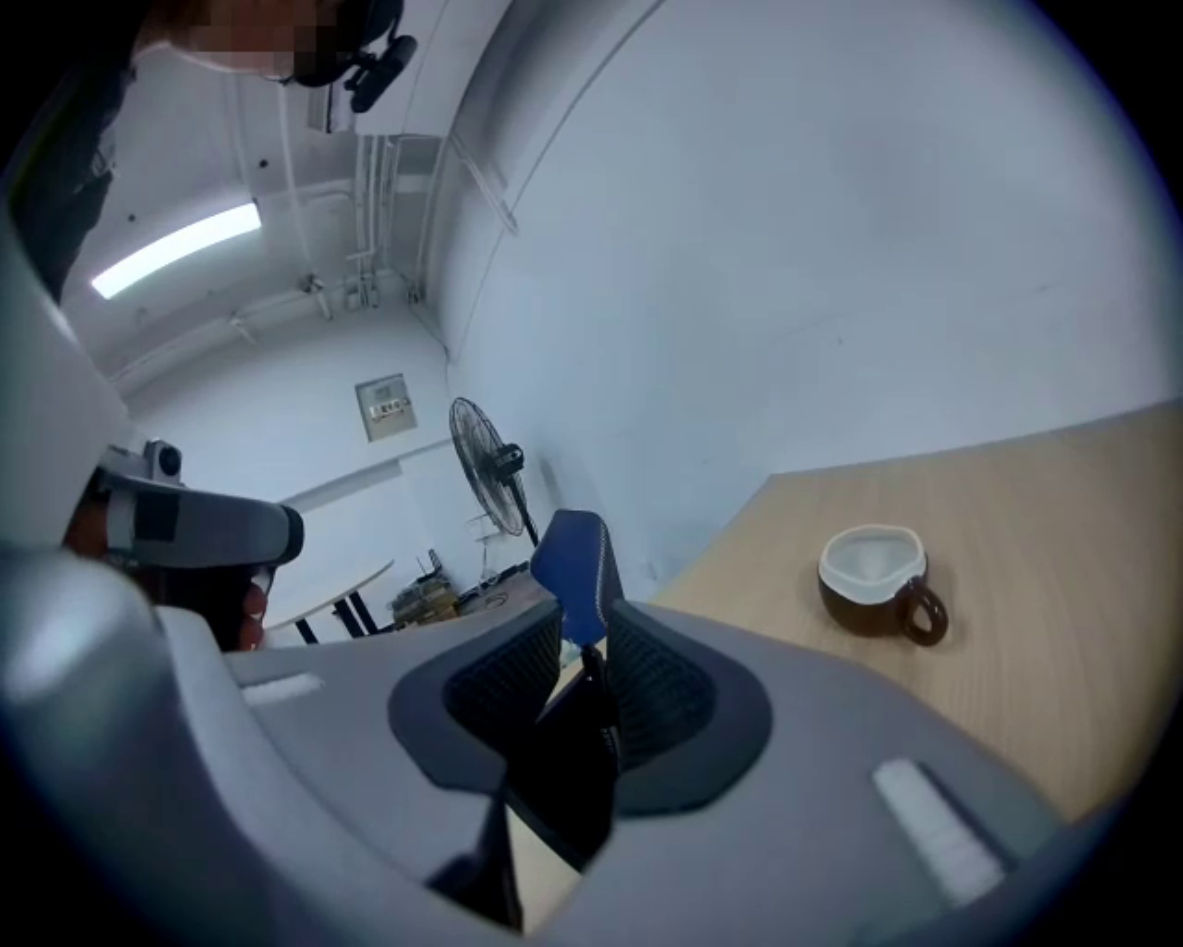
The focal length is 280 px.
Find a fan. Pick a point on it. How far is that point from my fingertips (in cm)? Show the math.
Where the fingertips would meet: pixel (566, 597), depth: about 10.7 cm
Fan: pixel (490, 461), depth: about 148.8 cm
Forward = object depth - fingertip depth = 148.8 - 10.7 = 138.1 cm
Right of the fingertips: about -49.9 cm
Down from the fingertips: about -7.8 cm
Total distance = sqrt(forward^2 + right^2 + down^2) = sqrt(138.1^2 + (-49.9)^2 + (-7.8)^2) = 147.0 cm
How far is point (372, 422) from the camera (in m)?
2.266
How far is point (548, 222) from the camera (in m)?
0.931
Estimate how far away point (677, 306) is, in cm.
68.0
